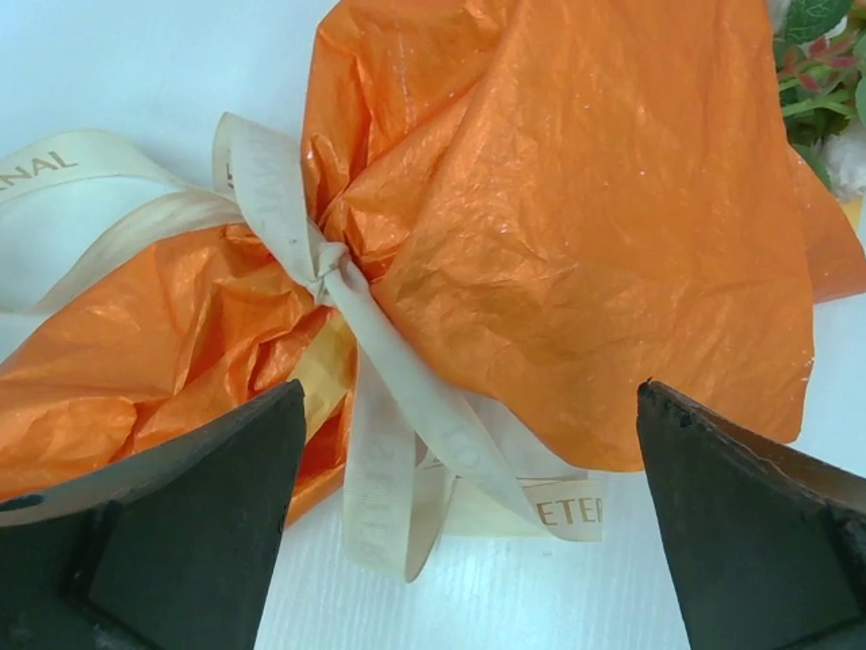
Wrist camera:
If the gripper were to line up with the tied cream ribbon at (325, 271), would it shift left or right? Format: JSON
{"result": "left"}

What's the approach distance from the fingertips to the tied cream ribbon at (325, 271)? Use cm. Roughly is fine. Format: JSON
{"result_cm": 6}

